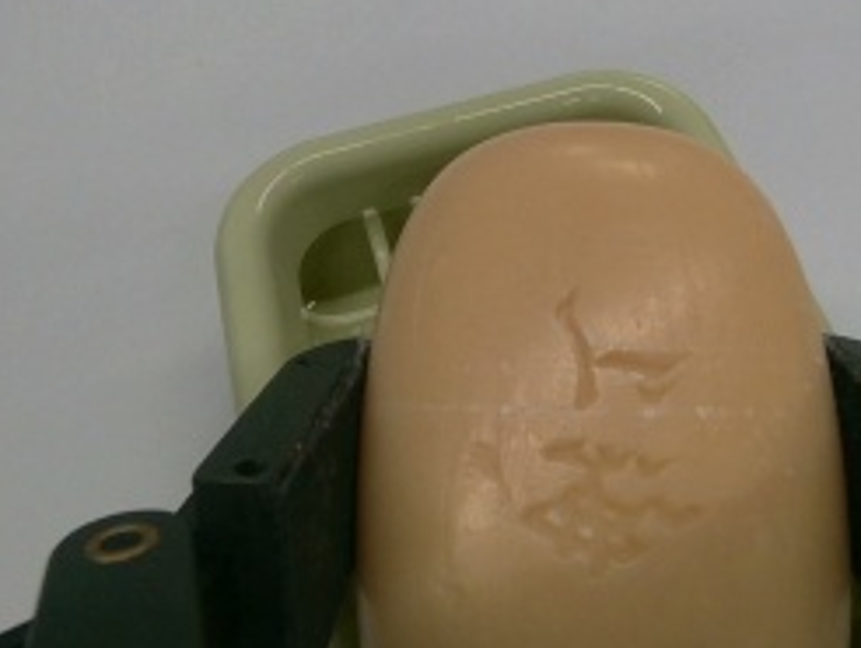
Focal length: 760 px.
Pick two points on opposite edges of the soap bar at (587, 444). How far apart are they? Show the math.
Physical size ≈ 4.9 cm
Endpoints: (362, 444), (838, 444)
Size in pixels = 838 - 362 = 476 px
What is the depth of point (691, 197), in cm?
8.3
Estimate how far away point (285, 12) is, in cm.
18.2
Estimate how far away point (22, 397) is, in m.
0.14
